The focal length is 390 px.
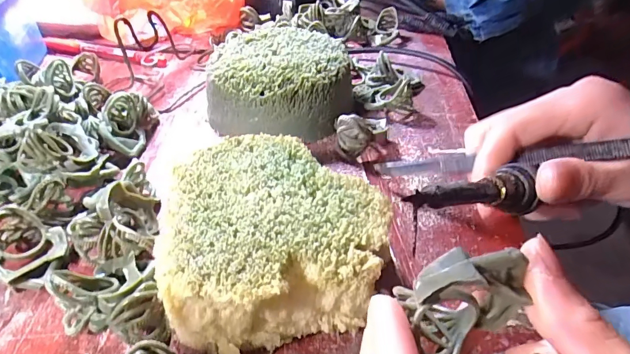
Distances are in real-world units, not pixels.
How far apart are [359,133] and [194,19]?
0.254 meters

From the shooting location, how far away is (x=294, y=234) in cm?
15.8

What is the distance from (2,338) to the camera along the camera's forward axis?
6.46 inches

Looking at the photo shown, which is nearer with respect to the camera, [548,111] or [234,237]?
[234,237]

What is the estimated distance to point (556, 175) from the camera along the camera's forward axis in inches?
6.44

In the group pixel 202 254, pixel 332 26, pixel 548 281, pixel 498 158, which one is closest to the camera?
pixel 548 281

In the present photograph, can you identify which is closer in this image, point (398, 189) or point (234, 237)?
point (234, 237)

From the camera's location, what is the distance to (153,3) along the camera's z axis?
1.042 ft

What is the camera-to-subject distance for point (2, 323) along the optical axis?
0.169m

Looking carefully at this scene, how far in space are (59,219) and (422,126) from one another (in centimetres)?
24.4

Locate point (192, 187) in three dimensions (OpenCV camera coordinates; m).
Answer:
(-0.057, 0.005, 0.178)

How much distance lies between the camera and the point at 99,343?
0.535 ft

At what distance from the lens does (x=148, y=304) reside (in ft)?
0.506

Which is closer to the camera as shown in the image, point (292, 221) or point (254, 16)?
point (292, 221)

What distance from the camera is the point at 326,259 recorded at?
15.0 cm

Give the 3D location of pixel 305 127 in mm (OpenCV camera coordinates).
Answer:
(-7, -34, 267)

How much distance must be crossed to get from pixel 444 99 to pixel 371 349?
250 millimetres

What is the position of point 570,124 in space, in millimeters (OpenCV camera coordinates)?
(116, -24, 186)

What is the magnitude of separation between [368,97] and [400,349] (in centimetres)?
22.8

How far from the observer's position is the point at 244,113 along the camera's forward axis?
260mm

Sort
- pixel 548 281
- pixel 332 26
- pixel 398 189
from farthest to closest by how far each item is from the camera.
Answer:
pixel 332 26 → pixel 398 189 → pixel 548 281

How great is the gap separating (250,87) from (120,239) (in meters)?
0.126

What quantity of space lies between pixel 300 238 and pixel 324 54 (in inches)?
6.47
